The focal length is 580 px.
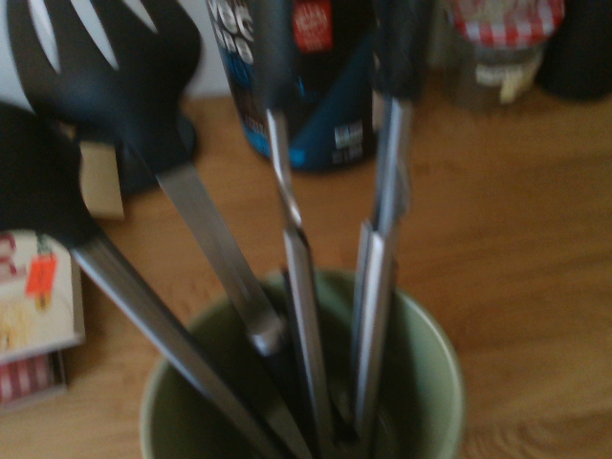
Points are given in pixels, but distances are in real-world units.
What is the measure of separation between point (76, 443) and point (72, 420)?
15mm

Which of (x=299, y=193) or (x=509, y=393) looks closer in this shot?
(x=509, y=393)

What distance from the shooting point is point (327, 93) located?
1.211 feet

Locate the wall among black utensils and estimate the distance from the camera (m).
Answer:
(212, 69), 0.491 m

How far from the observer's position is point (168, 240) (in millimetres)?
445

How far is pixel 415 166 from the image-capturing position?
0.466 meters

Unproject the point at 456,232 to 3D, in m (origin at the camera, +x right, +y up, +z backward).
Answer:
(0.112, -0.001, -0.430)

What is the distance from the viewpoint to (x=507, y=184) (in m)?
0.451

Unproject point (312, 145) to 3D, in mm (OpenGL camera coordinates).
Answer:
(5, 62, -417)

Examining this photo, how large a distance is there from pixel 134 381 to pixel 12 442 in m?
0.082

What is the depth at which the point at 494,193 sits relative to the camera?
44.7cm

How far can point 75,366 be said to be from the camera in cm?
39.5

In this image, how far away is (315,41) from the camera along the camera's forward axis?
32.9 cm

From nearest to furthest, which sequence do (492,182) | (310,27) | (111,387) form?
(310,27) < (111,387) < (492,182)

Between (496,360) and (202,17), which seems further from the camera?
(202,17)

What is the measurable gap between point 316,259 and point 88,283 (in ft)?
0.551

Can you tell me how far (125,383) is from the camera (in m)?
0.386

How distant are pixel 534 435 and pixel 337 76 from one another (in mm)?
245
